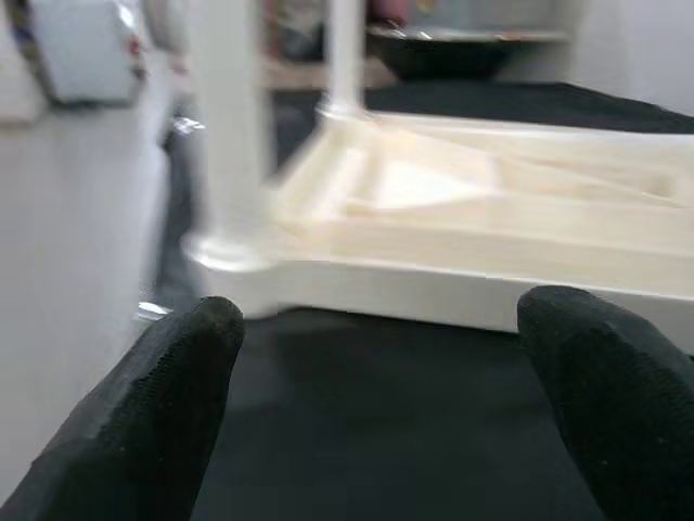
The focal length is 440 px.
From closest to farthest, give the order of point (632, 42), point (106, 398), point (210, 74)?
1. point (106, 398)
2. point (210, 74)
3. point (632, 42)

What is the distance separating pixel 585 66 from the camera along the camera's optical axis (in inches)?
35.05

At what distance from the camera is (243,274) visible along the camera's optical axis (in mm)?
250

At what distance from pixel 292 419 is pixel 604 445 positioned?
0.554 feet

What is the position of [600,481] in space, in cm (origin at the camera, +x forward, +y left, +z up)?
(7.3, -4.2, -3.7)

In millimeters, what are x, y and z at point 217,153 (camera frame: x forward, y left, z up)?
(223, 67, 54)

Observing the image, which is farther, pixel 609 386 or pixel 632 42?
pixel 632 42

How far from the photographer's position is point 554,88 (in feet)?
3.05

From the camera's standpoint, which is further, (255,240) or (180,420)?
(255,240)

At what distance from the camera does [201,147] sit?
0.22 metres

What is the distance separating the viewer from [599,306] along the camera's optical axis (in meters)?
0.08

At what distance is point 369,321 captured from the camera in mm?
284

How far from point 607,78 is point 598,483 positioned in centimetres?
99.4

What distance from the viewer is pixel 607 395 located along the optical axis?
0.235 feet

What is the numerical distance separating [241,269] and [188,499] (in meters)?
0.19

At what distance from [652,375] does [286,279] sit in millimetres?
212

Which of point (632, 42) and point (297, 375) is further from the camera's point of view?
point (632, 42)

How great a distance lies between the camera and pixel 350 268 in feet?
0.84

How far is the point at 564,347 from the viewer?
8.2 cm

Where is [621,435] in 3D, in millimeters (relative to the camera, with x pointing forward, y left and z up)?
(69, -43, -28)

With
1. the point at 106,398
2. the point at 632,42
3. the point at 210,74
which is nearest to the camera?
the point at 106,398

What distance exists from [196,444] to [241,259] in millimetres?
182
